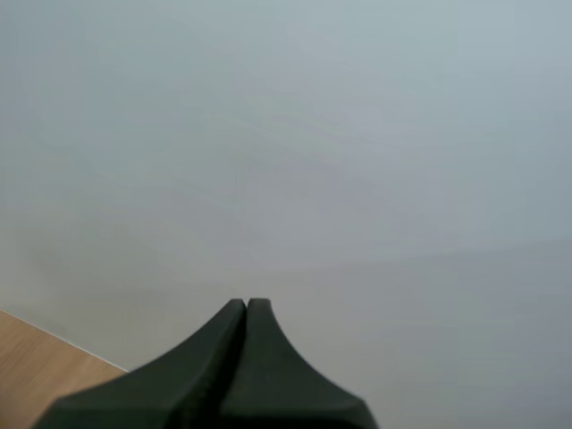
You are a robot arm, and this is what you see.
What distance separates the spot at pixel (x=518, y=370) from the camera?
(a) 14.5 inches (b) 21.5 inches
(a) 14.5 inches
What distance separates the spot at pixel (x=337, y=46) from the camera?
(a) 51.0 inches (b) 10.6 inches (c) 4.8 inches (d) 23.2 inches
(b) 10.6 inches
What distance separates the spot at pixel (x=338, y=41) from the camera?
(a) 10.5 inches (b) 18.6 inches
(a) 10.5 inches
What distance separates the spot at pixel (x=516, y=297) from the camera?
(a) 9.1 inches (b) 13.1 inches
(b) 13.1 inches
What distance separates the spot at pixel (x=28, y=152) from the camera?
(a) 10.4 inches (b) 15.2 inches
(b) 15.2 inches
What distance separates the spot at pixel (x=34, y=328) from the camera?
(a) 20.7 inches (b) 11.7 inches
(a) 20.7 inches
